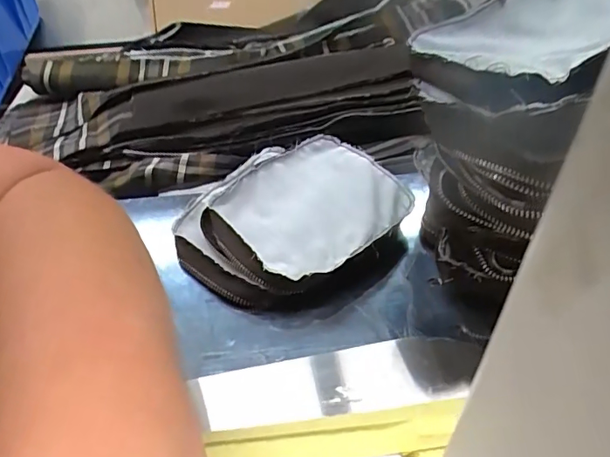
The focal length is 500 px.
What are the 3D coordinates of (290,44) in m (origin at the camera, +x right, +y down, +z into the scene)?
(-0.016, -0.200, 0.545)

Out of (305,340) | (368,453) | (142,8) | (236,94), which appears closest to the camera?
(368,453)

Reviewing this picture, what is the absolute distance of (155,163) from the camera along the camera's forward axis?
43.8cm

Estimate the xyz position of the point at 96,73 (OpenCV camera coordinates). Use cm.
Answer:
(-25.0, -18.6, 59.9)

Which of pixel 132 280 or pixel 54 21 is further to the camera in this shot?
pixel 54 21

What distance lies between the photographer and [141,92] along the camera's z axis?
0.51 metres

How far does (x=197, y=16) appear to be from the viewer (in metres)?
0.59

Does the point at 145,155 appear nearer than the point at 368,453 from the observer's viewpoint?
No

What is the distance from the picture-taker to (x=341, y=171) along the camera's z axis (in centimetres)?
40.6

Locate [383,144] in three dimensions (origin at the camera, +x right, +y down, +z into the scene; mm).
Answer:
(75, -81, 484)

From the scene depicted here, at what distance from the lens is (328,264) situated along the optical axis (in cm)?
32.8

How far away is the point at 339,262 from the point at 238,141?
19.0 cm

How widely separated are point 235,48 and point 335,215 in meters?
0.29

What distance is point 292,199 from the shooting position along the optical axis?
15.14 inches

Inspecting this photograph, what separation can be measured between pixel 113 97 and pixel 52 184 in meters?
0.27

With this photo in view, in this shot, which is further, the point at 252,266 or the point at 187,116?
the point at 187,116

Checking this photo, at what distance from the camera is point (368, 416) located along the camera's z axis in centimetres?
27.5

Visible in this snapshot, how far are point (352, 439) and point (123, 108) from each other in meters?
0.39

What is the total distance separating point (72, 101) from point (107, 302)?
44.9 centimetres

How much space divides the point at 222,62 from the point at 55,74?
0.21 m

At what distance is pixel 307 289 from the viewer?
33.1 centimetres

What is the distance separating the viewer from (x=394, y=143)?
48.3cm

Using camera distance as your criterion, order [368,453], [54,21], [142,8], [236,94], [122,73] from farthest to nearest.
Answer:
[54,21], [142,8], [122,73], [236,94], [368,453]
